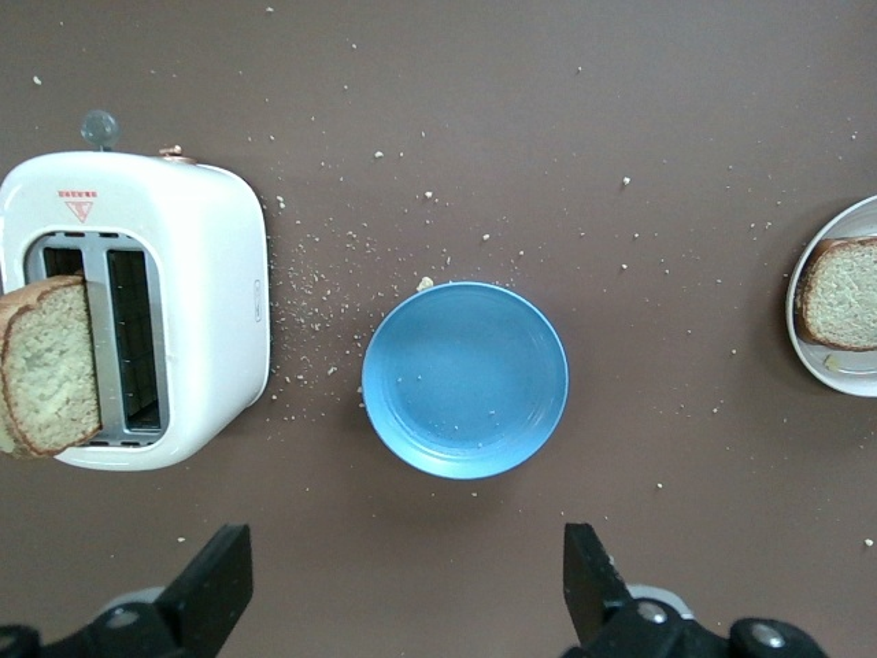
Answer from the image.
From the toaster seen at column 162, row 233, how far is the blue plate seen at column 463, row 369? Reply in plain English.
Straight-line distance, the toaster seen at column 162, row 233 to the blue plate seen at column 463, row 369: 0.291 metres.
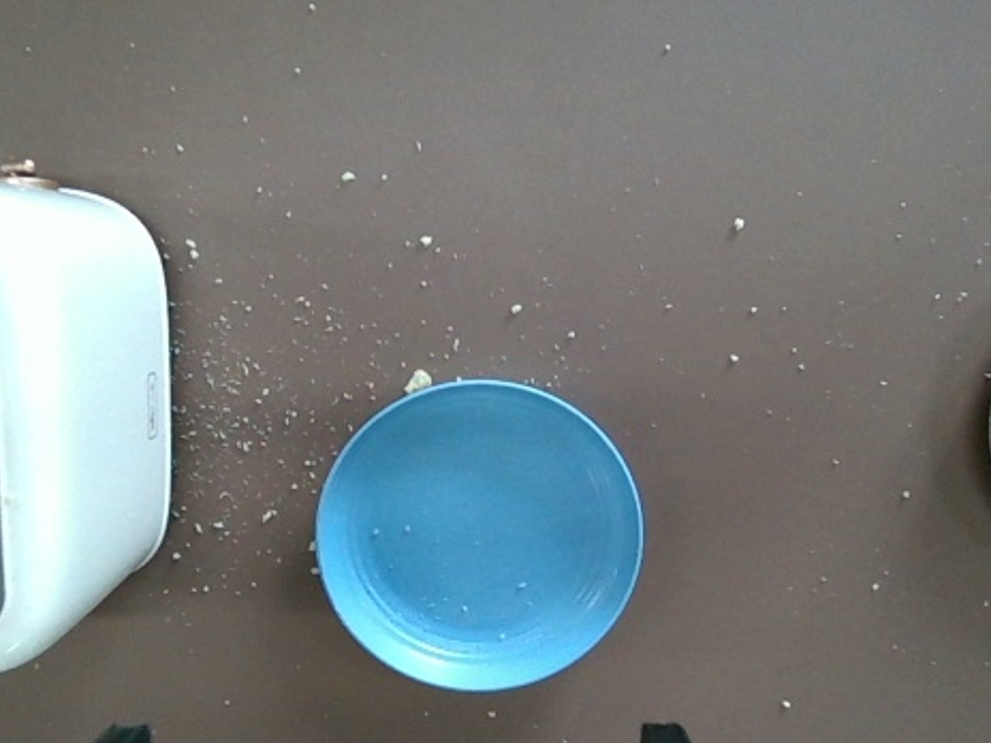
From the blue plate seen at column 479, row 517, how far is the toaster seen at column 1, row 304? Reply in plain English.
Straight-line distance, the blue plate seen at column 479, row 517 to the toaster seen at column 1, row 304: 0.291 metres.
